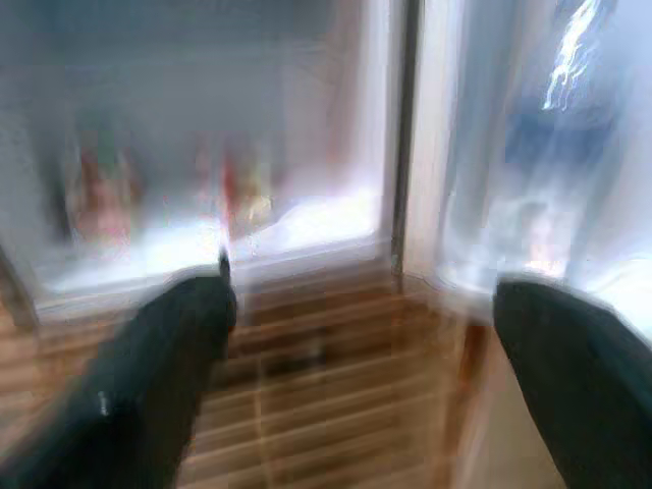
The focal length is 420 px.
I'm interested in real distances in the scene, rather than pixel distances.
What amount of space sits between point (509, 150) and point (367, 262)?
0.777 feet

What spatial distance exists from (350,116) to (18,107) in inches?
13.49

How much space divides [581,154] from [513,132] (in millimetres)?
40

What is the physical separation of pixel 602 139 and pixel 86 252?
1.570ft

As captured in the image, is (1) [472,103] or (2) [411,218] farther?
(2) [411,218]

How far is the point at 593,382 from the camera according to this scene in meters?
0.07

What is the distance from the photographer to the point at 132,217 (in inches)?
18.66

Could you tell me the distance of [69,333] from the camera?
0.41 meters

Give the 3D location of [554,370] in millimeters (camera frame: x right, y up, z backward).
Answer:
(43, -24, -77)

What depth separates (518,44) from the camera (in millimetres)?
239

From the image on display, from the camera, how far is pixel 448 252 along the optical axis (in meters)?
0.32

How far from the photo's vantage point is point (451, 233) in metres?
0.31

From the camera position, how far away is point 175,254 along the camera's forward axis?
44.2cm

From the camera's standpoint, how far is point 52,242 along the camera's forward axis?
0.43m

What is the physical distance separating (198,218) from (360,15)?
11.21 inches

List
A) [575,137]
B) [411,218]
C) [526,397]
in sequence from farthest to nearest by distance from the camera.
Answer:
[411,218] > [575,137] > [526,397]

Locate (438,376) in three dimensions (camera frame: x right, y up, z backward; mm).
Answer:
(165, -192, -604)

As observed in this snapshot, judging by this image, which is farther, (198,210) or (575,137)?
(198,210)

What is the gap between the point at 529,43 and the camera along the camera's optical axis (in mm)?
235

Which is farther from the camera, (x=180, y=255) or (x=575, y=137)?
(x=180, y=255)

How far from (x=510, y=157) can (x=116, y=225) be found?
395 mm

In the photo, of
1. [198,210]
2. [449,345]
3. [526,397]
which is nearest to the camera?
[526,397]

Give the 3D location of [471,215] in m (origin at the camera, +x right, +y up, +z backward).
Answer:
(0.104, 0.022, -0.294)
